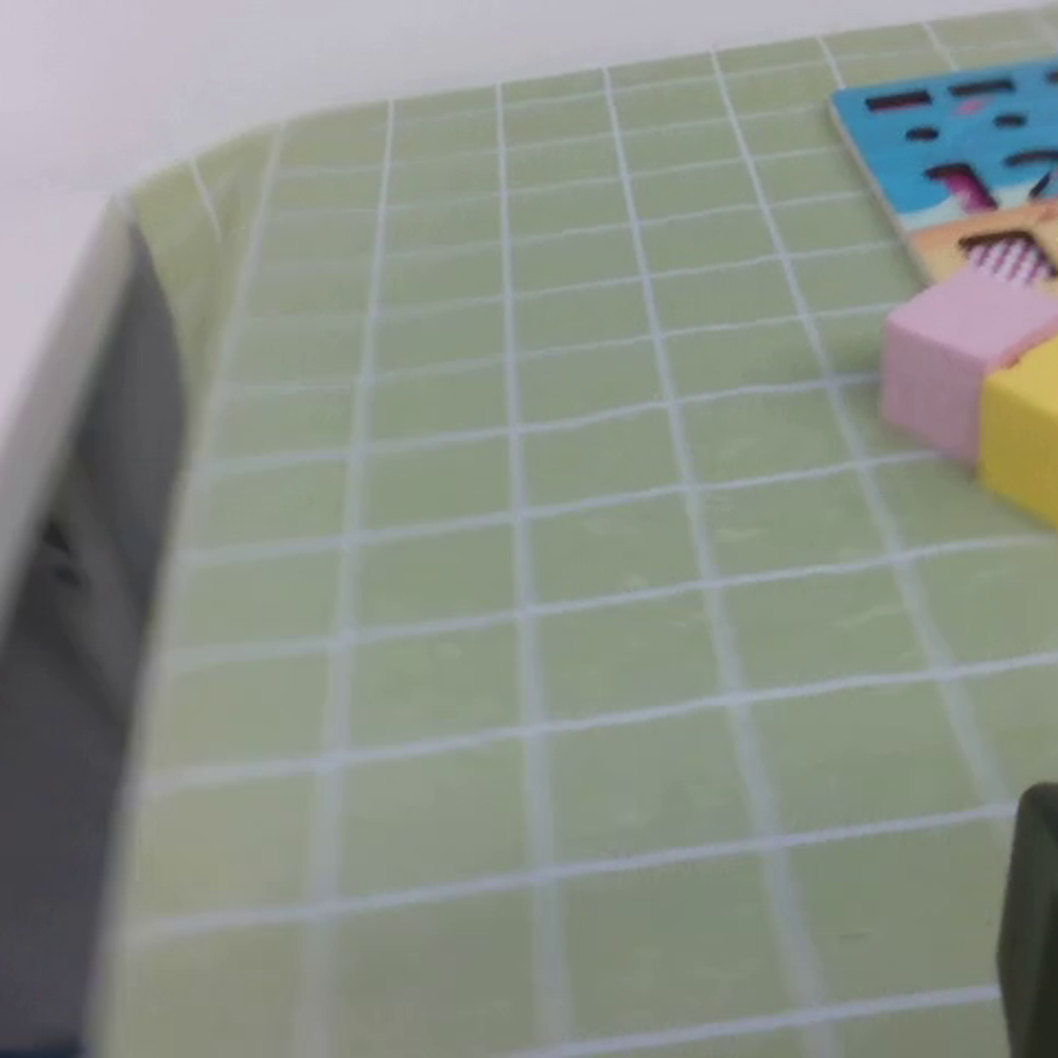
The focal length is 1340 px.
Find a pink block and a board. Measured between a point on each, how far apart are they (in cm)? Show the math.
Pink block: pixel (973, 325), depth ≈ 37.0 cm
Board: pixel (1041, 175), depth ≈ 51.1 cm
Difference across the image ≈ 10.2 cm
Depth difference = 51.1 − 37.0 = 14.1 cm
Straight-line distance = √(difference across the image² + depth difference²) = √(10.2² + 14.1²) = 17.4 cm
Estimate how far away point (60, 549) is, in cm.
71.0
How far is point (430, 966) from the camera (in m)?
0.278
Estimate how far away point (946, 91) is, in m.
0.585
